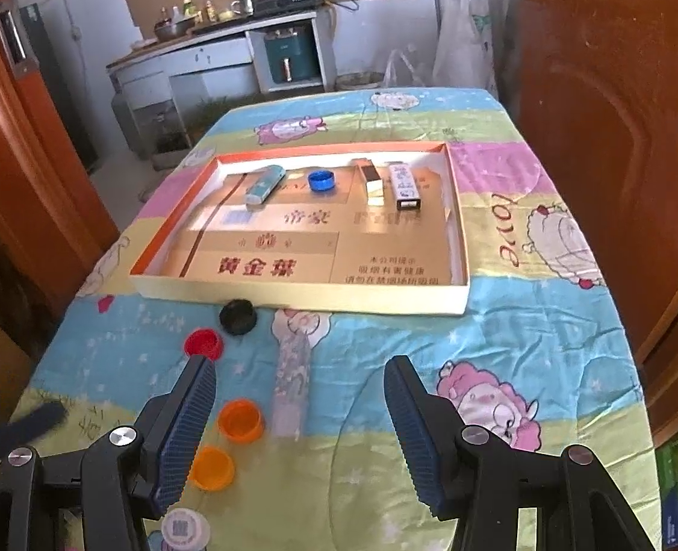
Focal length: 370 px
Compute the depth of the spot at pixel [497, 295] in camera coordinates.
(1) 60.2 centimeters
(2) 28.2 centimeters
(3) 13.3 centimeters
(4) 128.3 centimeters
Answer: (2)
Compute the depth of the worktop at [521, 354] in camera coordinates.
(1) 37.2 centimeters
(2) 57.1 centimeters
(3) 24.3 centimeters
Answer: (3)
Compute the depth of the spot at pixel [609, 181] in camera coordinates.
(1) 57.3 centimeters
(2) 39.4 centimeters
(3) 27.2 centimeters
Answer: (1)
